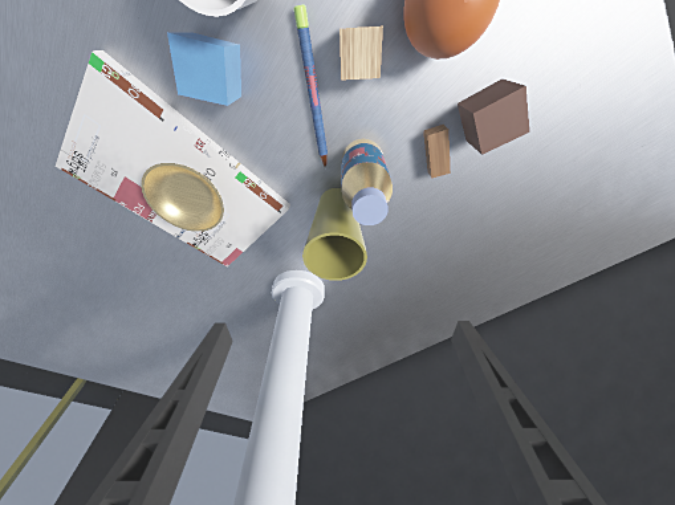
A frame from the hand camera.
Query: Please determine how far apart the block at pixel (361,52) and the point at (606,336) are.
A) 50.9 cm
B) 24.2 cm
C) 224.8 cm
D) 107.0 cm
Result: A)
Query: Compute the norm of the vector from the pen at pixel (310,78) to the bottle at pixel (366,182).
A) 11.6 cm
B) 6.0 cm
Result: A)
Query: Tell me the distance from the camera to the ball at pixel (447,23).
A) 26.2 cm
B) 17.4 cm
C) 11.6 cm
Result: B)
Query: From this vantage point, how far off is the bottle at pixel (366,182)?
A) 32.0 cm
B) 22.0 cm
Result: B)
Query: Camera-to-point at (59,90) range?
A) 25.7 cm
B) 36.5 cm
Result: A)
